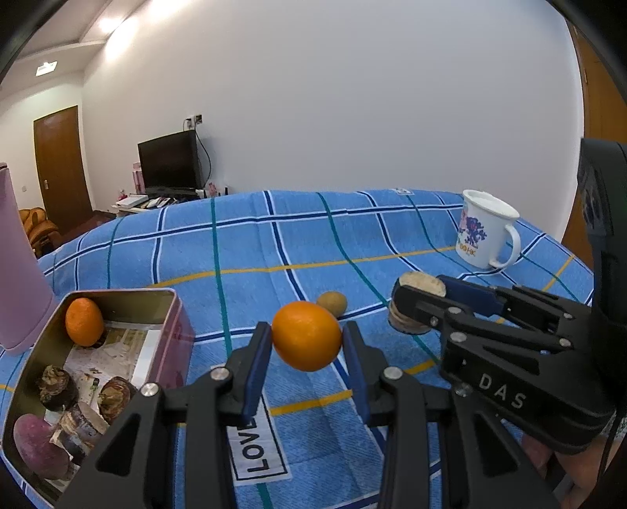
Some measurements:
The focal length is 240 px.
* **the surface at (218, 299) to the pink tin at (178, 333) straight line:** 7.1 centimeters.
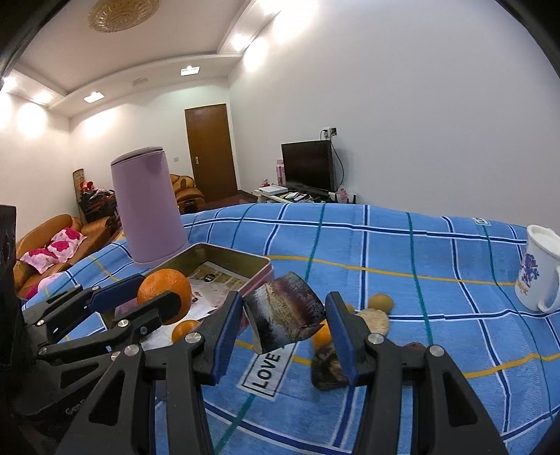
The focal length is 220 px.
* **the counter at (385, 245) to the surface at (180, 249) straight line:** 38.5 centimeters.
